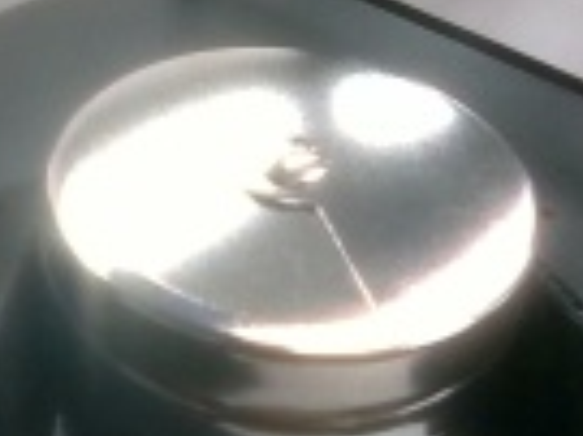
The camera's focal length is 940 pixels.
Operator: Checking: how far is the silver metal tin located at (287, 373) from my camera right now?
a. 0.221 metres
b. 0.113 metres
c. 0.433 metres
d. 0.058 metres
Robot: d. 0.058 metres
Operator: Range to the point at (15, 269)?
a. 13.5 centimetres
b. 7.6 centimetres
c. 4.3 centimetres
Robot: b. 7.6 centimetres
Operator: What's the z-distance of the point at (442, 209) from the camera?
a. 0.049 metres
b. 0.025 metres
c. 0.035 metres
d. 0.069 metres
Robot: d. 0.069 metres
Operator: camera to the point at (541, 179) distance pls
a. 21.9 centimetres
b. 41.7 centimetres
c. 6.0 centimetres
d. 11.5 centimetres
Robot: a. 21.9 centimetres
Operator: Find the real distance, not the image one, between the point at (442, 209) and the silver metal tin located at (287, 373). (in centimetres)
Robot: 1.9 centimetres
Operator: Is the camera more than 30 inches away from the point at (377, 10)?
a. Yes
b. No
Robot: b. No
